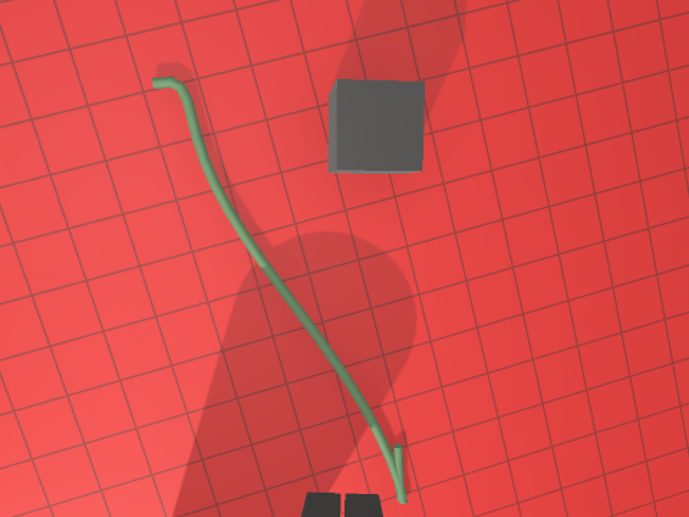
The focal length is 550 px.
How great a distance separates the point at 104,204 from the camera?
28.1cm

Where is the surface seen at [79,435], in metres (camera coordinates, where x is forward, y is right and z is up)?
(0.293, -0.142, -0.095)

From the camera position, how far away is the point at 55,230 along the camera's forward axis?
0.279 m

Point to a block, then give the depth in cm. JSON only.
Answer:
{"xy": [376, 127], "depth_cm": 25.3}

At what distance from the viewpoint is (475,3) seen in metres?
0.292

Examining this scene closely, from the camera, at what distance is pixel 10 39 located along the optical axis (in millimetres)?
266

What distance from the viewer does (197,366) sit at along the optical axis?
297mm

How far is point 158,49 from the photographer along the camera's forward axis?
0.903 feet

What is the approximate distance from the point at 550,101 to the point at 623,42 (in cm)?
5.2

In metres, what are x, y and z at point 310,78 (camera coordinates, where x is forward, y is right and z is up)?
(0.286, -0.018, 0.094)

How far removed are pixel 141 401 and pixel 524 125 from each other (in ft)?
0.842

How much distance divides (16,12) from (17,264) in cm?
12.3

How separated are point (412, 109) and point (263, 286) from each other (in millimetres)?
120

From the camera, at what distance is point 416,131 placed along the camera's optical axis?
0.837 ft

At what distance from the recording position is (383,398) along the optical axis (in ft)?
1.023
